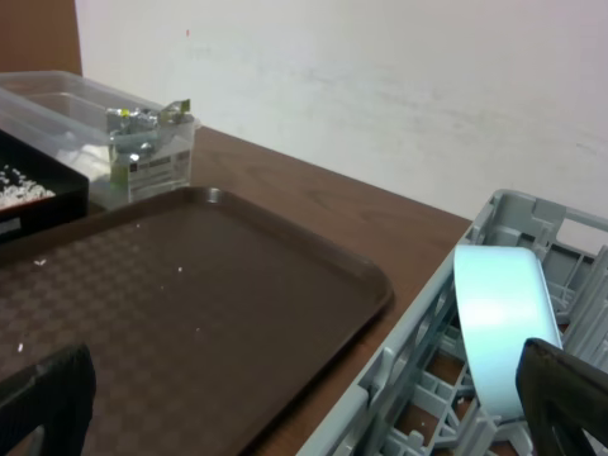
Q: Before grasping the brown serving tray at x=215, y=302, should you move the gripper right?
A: No.
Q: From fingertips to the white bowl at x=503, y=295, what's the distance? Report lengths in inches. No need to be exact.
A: 7 in.
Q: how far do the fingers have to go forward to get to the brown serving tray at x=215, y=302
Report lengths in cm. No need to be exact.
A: 23 cm.
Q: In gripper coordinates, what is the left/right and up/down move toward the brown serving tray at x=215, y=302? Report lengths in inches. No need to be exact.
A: Left: 3 in, down: 6 in.
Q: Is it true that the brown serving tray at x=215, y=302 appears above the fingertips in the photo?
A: Yes.
